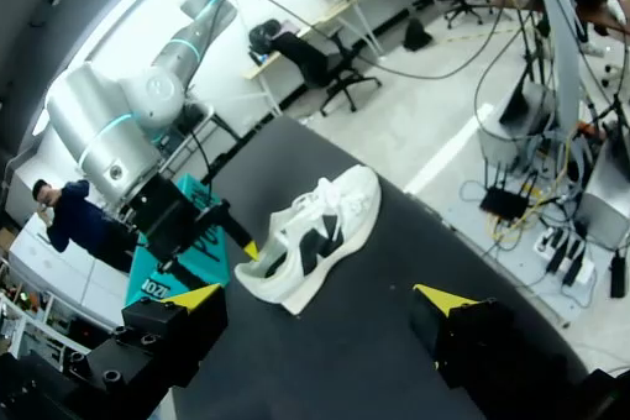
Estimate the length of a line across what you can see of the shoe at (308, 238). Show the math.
Physical span ≈ 27.8 cm
Edges: (255, 295), (372, 171)
Apparent span = √((372 - 255)² + (295 - 171)²) = 170 px
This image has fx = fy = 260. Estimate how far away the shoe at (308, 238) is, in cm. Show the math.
Depth = focal length × physical span / apparent span = 260 × 27.8 / 170 = 42.5 cm
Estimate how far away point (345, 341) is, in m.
0.327
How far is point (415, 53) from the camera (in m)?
2.374
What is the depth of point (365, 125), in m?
2.081
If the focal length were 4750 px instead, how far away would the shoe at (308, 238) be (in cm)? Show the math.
Depth = focal length × physical span / apparent span = 4750 × 27.8 / 170 = 776.8 cm
